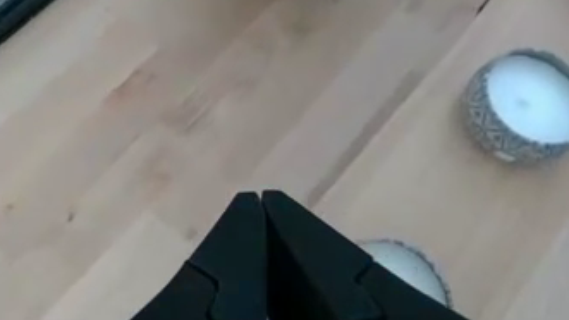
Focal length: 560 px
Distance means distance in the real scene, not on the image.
spatial distance the spot at pixel 409,119 to the spot at pixel 482,0: 29 cm
distance the spot at pixel 14,184 to the spot at pixel 463,257: 34 cm
nearer to lens (the spot at pixel 463,257 / the spot at pixel 14,184): The spot at pixel 463,257
distance the spot at pixel 23,0 to the spot at pixel 104,293: 28 cm
estimated depth of the spot at pixel 482,0: 57 cm
viewer distance to the spot at pixel 409,119: 34 cm
